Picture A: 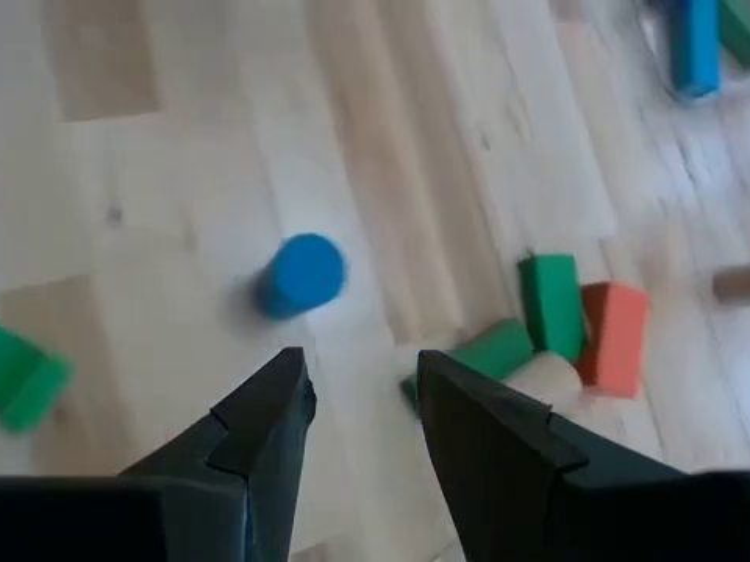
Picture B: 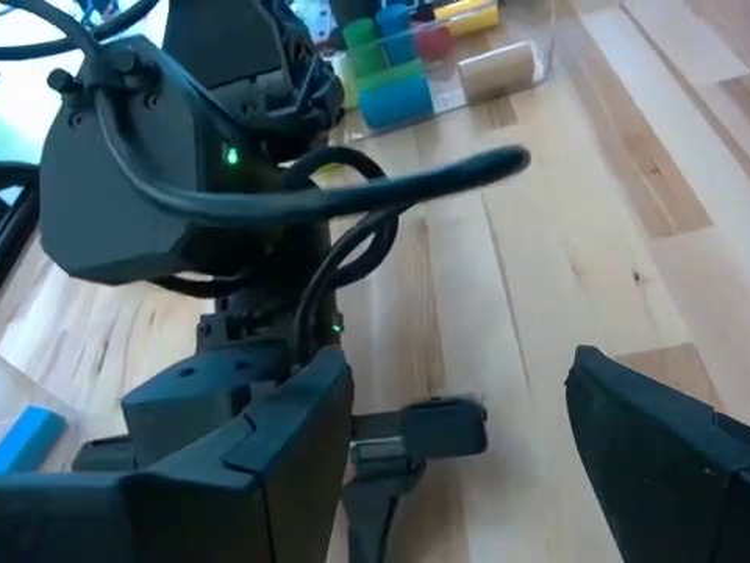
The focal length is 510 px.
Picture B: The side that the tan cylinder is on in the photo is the right.
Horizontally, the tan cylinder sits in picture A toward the right.
